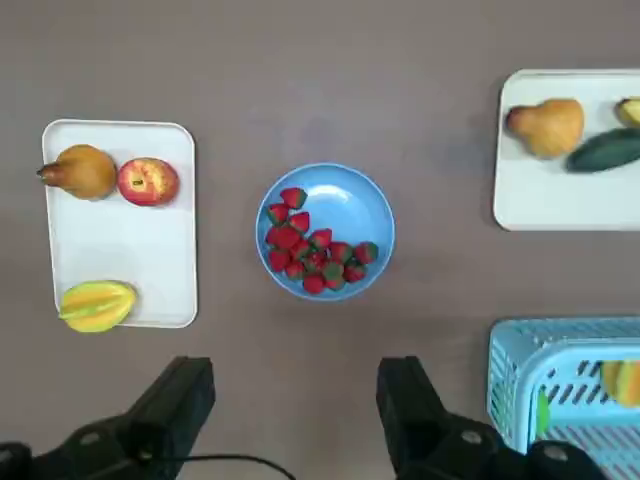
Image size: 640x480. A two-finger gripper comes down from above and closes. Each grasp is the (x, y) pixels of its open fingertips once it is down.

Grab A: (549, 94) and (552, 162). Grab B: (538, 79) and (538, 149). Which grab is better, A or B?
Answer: A

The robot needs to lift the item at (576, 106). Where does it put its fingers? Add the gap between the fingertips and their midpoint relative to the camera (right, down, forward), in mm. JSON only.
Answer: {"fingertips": [[532, 156], [555, 95]], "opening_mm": 82, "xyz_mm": [294, -157, 511]}

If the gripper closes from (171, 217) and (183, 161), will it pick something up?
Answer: No

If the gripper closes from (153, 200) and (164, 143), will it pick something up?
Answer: No

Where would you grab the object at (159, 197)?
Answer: [[147, 151], [154, 212]]

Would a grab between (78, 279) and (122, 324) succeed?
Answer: Yes

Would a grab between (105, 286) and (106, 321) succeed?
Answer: No

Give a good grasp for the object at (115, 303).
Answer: [[79, 278], [114, 329]]

